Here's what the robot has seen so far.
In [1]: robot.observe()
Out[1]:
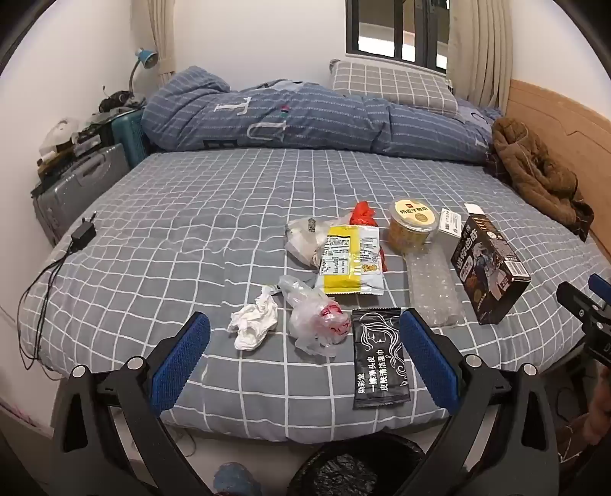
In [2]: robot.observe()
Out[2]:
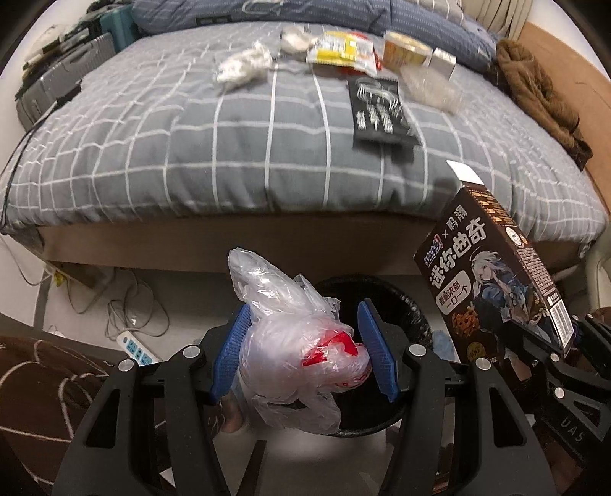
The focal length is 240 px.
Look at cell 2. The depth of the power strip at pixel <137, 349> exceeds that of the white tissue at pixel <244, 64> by 34 centimeters.
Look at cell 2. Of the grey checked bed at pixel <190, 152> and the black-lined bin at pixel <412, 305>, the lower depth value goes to the grey checked bed.
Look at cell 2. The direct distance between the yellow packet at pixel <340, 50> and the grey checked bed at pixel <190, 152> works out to 22 centimeters.
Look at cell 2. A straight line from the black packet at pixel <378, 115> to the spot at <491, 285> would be 18 centimeters long.
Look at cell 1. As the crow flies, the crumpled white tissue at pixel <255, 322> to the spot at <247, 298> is 7 centimeters.
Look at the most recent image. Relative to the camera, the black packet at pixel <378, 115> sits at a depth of 19 centimeters.
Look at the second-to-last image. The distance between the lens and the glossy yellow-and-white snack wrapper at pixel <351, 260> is 30 centimeters.
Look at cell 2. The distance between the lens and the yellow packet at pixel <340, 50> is 21 centimeters.
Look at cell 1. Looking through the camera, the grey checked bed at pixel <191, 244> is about 38 centimeters away.
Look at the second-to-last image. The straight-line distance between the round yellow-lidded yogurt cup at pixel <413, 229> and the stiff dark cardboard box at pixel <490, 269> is 14 centimeters.
